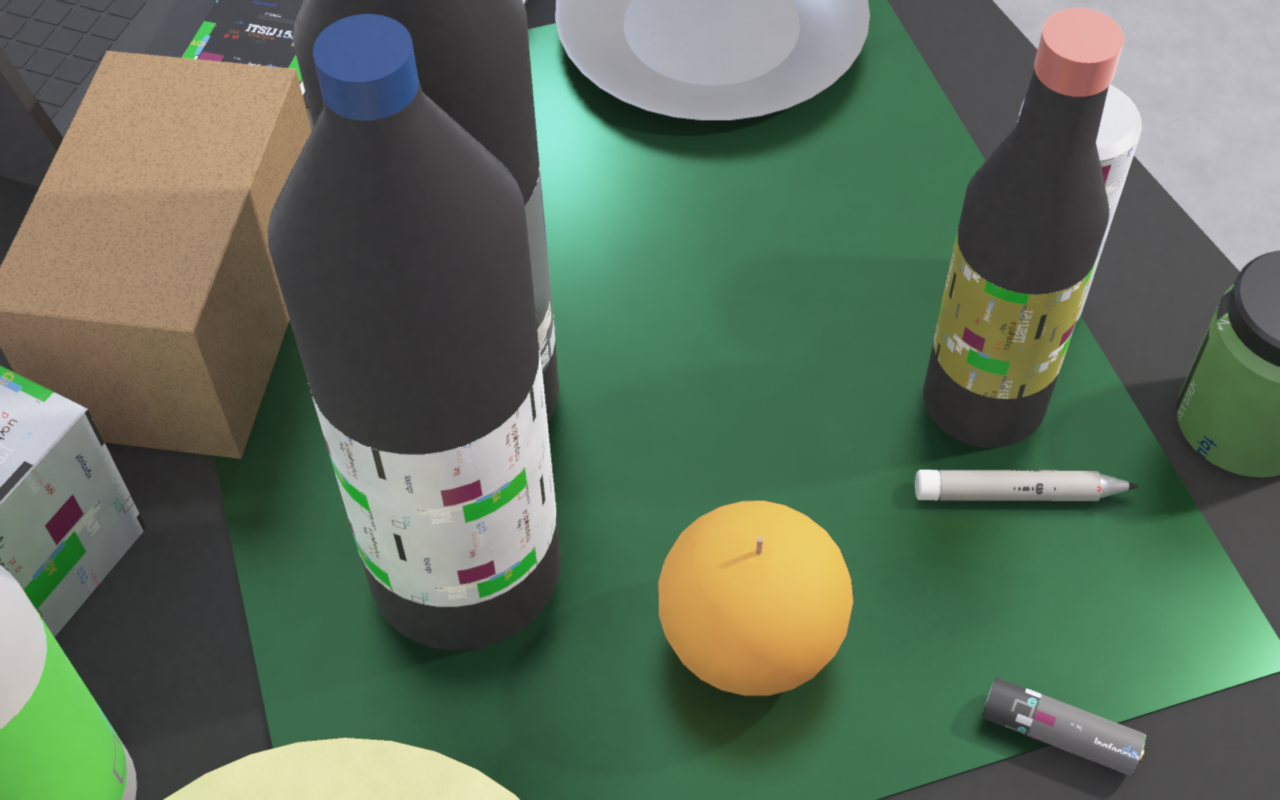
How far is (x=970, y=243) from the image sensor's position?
2.266 feet

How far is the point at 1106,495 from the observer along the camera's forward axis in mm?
758

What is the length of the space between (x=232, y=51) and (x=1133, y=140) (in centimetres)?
48.3

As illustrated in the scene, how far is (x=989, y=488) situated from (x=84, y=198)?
0.436 metres

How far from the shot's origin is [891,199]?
0.876 meters

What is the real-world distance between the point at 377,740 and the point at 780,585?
0.180 metres

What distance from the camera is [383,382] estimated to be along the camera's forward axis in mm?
562

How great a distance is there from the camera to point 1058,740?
0.682 m

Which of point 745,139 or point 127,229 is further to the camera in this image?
point 745,139

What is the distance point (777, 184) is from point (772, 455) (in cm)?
17.6

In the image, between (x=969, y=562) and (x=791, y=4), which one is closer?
(x=969, y=562)

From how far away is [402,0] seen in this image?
57.5 cm

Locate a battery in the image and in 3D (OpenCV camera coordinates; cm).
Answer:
[1064, 726], at (17.6, 13.5, 68.0)

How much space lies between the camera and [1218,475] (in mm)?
774

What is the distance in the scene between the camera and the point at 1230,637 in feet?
2.370

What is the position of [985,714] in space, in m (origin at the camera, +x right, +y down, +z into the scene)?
(0.146, 0.132, 0.691)

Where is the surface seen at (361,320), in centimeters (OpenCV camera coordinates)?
(-9.1, -2.6, 53.5)

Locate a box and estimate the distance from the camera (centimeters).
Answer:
(159,252), 73.0 centimeters

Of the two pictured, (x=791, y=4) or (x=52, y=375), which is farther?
(x=791, y=4)
